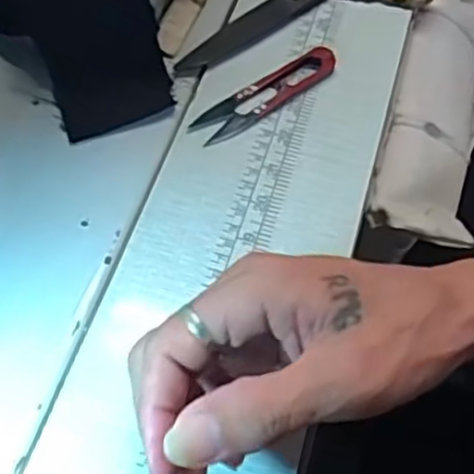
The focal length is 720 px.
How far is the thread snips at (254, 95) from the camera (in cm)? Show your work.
Endpoints: (190, 131), (330, 49)
True size ≈ 9.8 cm
Apparent size = √((330 - 190)² + (131 - 49)²) = 162 px
Distance from the camera = focal length × true size / apparent size = 720 × 9.8 / 162 = 43.6 cm
